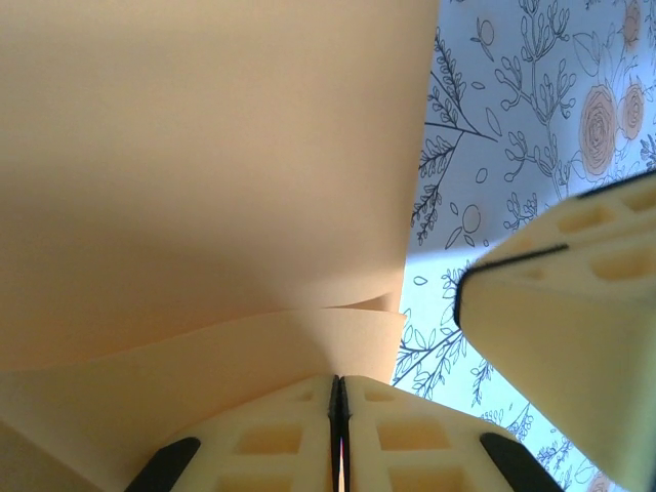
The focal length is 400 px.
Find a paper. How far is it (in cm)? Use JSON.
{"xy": [100, 414], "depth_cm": 6.4}
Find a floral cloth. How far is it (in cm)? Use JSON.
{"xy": [540, 117], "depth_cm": 14.1}
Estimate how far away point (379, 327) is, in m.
0.102
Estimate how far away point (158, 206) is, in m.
0.067
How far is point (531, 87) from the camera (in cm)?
13.5
